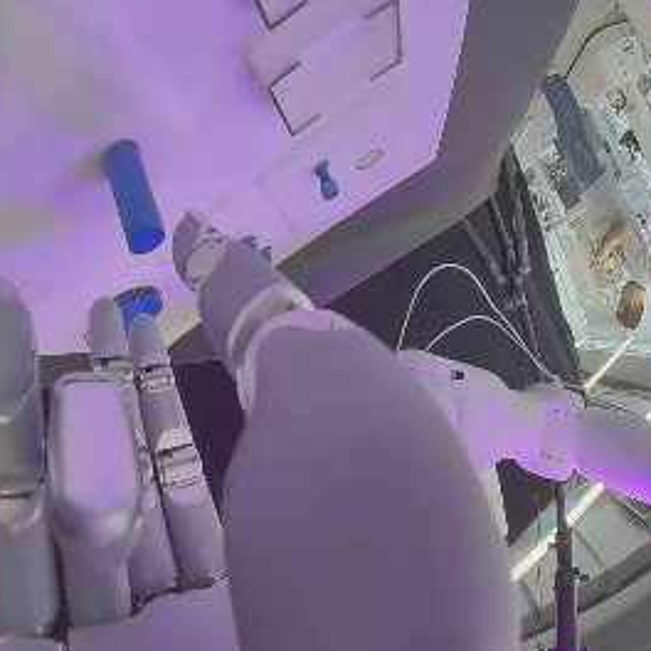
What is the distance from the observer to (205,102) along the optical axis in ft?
0.465

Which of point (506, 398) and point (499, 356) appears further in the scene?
point (499, 356)

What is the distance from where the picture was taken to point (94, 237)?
0.534 feet

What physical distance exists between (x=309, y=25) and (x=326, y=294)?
540 millimetres

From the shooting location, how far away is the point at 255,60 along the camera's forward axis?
0.132 m

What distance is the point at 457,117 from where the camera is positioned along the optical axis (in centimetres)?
28.7

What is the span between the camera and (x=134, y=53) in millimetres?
100

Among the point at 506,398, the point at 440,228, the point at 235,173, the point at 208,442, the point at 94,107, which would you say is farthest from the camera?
the point at 208,442

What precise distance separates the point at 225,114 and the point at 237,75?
0.067ft

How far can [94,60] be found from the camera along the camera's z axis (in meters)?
0.091

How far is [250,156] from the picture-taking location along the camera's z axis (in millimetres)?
194

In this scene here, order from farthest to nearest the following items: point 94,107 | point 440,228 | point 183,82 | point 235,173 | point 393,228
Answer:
point 440,228 → point 393,228 → point 235,173 → point 183,82 → point 94,107

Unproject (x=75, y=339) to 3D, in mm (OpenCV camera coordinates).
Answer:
(-218, 3, 236)

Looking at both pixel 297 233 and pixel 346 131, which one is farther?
pixel 297 233

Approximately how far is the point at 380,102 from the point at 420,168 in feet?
0.498

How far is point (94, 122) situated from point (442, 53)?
0.209m

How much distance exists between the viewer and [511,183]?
2.186 feet

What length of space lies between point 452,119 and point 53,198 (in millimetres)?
313

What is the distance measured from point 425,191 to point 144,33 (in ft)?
1.262

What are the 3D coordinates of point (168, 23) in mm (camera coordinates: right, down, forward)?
(-52, -95, 100)

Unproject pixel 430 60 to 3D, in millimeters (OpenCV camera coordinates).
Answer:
(76, -140, 200)

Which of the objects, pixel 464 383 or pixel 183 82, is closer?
pixel 183 82

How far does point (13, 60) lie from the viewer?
6.6 cm
